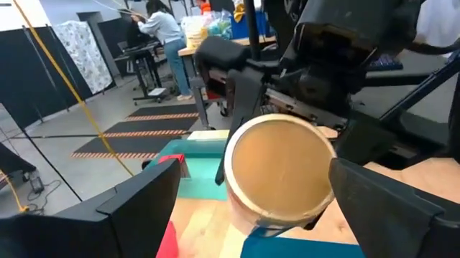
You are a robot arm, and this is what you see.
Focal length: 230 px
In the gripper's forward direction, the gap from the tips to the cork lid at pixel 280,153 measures 2.1 centimeters.
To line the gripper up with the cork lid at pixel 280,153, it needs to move 1.7 centimeters right.
